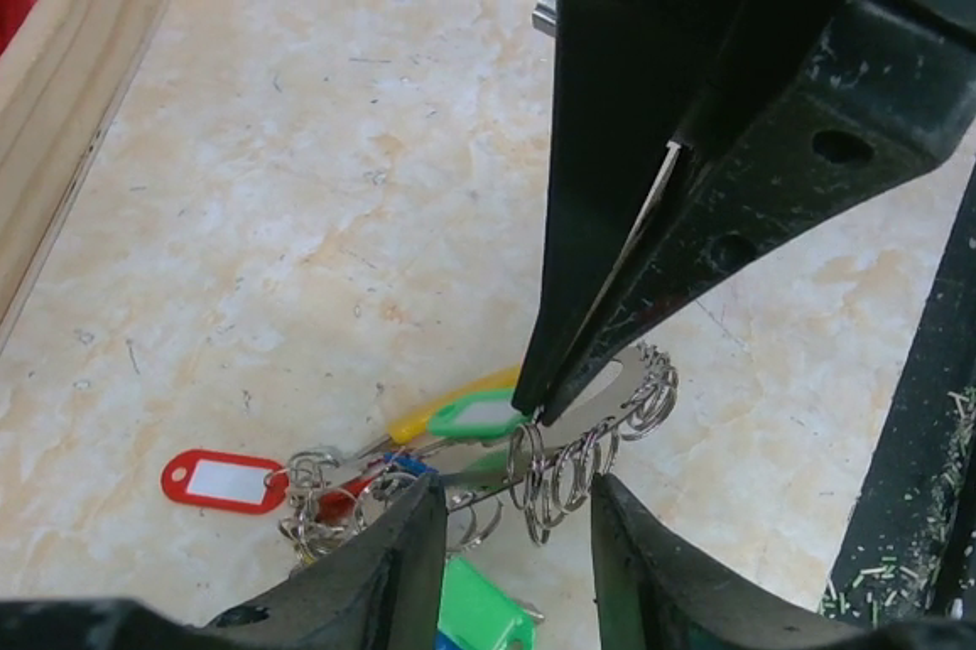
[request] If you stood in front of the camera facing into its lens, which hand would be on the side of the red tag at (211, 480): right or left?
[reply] right
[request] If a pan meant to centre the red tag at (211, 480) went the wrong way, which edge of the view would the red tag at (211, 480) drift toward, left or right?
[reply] left
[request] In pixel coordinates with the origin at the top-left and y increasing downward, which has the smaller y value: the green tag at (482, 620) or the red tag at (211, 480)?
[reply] the red tag
